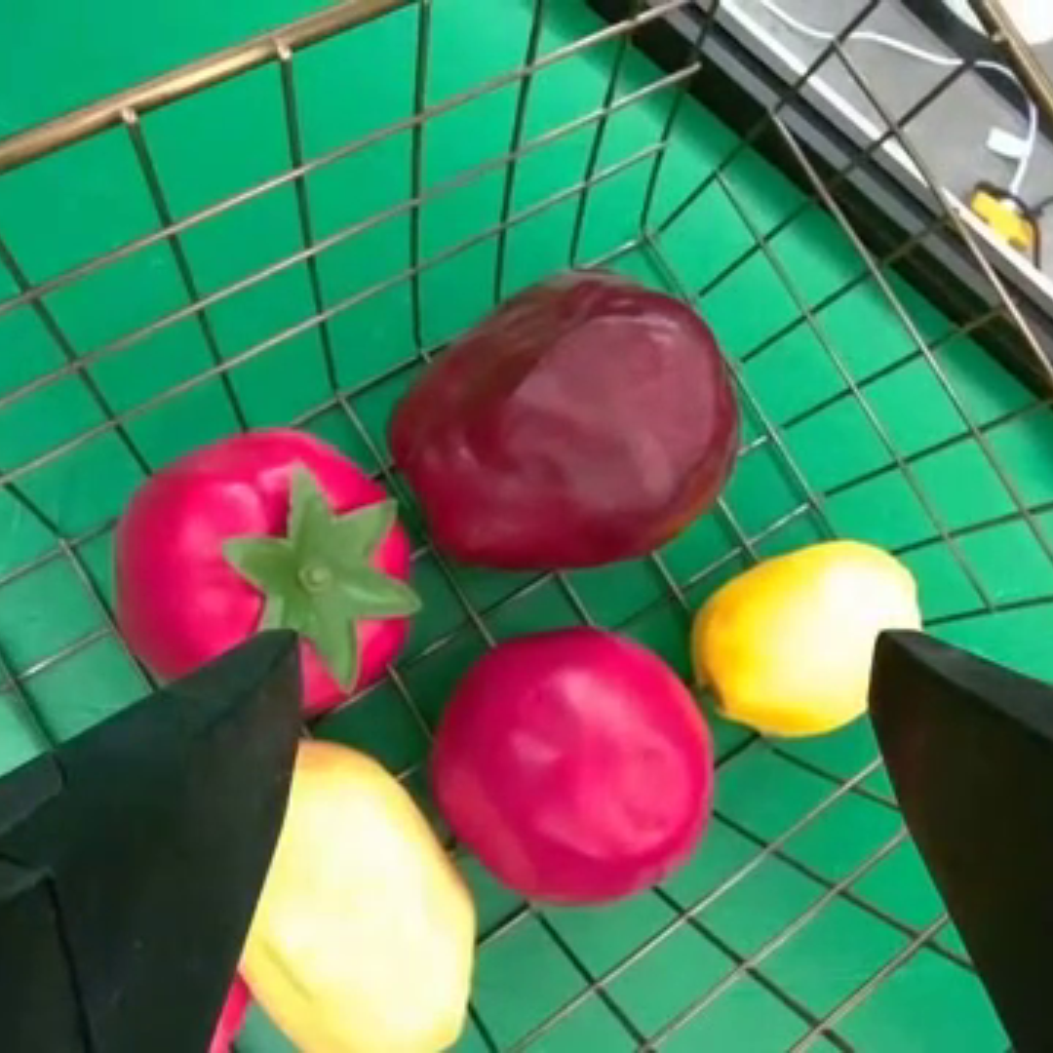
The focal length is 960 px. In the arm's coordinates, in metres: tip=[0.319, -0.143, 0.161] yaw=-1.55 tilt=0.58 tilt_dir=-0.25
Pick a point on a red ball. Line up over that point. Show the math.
Red ball: at (571, 764)
Spot straight below the gripper: (475, 703)
Gap right in the image ≈ 0.021 m
Gap up in the image ≈ -0.014 m
Image right, in the arm's axes = (cos(yaw), sin(yaw)) = (cos(-1.55), sin(-1.55)) = (0.021, -1.000)
Image up, in the arm's axes = (-sin(yaw), cos(yaw)) = (1.000, 0.021)
Move = gap right × image right + gap up × image up = 0.021 × (0.021, -1.000) + (-0.014) × (1.000, 0.021) = (-0.014, -0.021) m
Target = tip + move = (0.319, -0.143) + (-0.014, -0.021) = (0.305, -0.164) m
Length of the move = √((-0.014)² + (-0.021)²) = 0.025 m
Already lined up (within 0.02 m)? 0.025 ≥ 0.02, so no
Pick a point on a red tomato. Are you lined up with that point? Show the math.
Red tomato: at (264, 571)
Spot straight below the gripper: (475, 703)
Gap right in the image ≈ -0.048 m
Gap up in the image ≈ 0.027 m
Image right, in the arm's axes = (cos(yaw), sin(yaw)) = (cos(-1.55), sin(-1.55)) = (0.021, -1.000)
Image up, in the arm's axes = (-sin(yaw), cos(yaw)) = (1.000, 0.021)
Move = gap right × image right + gap up × image up = -0.048 × (0.021, -1.000) + 0.027 × (1.000, 0.021) = (0.026, 0.049) m
Target = tip + move = (0.319, -0.143) + (0.026, 0.049) = (0.345, -0.094) m
Length of the move = √(0.026² + 0.049²) = 0.055 m
Lined up (within 0.02 m)? 0.055 ≥ 0.02, so no
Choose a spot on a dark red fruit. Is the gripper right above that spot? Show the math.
Dark red fruit: at (565, 419)
Spot straight below the gripper: (475, 703)
Gap right in the image ≈ 0.017 m
Gap up in the image ≈ 0.064 m
Image right, in the arm's axes = (cos(yaw), sin(yaw)) = (cos(-1.55), sin(-1.55)) = (0.021, -1.000)
Image up, in the arm's axes = (-sin(yaw), cos(yaw)) = (1.000, 0.021)
Move = gap right × image right + gap up × image up = 0.017 × (0.021, -1.000) + 0.064 × (1.000, 0.021) = (0.064, -0.016) m
Target = tip + move = (0.319, -0.143) + (0.064, -0.016) = (0.383, -0.159) m
Length of the move = √(0.064² + (-0.016)²) = 0.066 m
Lined up (within 0.02 m)? 0.066 ≥ 0.02, so no
